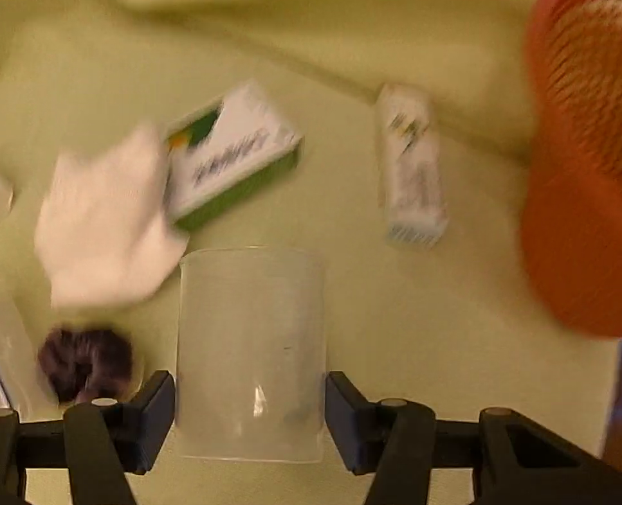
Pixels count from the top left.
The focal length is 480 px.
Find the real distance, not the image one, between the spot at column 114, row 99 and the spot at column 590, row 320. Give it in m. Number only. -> 0.376
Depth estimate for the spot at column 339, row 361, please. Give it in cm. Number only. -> 28.0
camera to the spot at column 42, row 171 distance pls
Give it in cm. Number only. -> 29.5
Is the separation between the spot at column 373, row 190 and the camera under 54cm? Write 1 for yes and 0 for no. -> 1
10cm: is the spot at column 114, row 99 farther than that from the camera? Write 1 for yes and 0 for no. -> 1
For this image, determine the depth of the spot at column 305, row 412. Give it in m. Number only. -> 0.135
